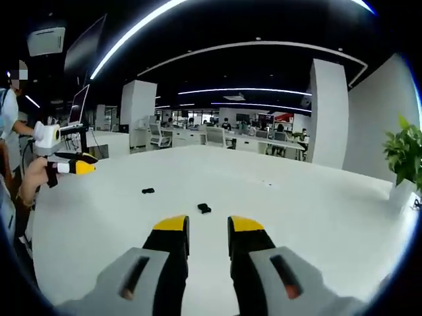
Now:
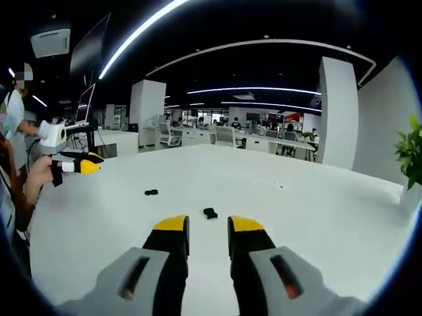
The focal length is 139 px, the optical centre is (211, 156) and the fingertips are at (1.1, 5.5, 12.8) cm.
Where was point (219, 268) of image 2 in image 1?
[219, 268]
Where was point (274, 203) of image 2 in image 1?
[267, 201]
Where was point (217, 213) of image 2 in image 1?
[210, 208]
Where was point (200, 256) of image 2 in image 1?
[200, 255]
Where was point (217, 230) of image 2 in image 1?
[216, 227]
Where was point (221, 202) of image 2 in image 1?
[215, 200]
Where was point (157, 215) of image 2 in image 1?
[155, 215]
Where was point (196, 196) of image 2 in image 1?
[190, 195]
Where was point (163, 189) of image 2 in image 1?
[159, 188]
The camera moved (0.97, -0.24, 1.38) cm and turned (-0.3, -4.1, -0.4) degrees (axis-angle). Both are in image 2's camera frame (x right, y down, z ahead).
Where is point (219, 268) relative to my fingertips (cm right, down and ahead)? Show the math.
In image 1: (219, 268)
Lens distortion: too large to triangulate
Estimated depth ~ 13.6 cm
Right of the camera ~ 1.1 cm
Down from the camera ~ 14.7 cm
From the fingertips = (right, down, depth) - fingertips = (1.1, 14.7, 13.6) - (1.1, 5.5, 12.8) = (0.0, 9.2, 0.8) cm
Would closing now pinch that exact spot? no
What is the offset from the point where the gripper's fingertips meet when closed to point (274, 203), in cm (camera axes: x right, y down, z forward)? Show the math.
In image 1: (267, 201)
Lens distortion: too large to triangulate
Estimated depth ~ 30.4 cm
Right of the camera ~ 15.7 cm
Down from the camera ~ 11.7 cm
From the fingertips = (right, down, depth) - fingertips = (15.7, 11.7, 30.4) - (1.1, 5.5, 12.8) = (14.6, 6.2, 17.6) cm
Would closing now pinch that exact spot? no
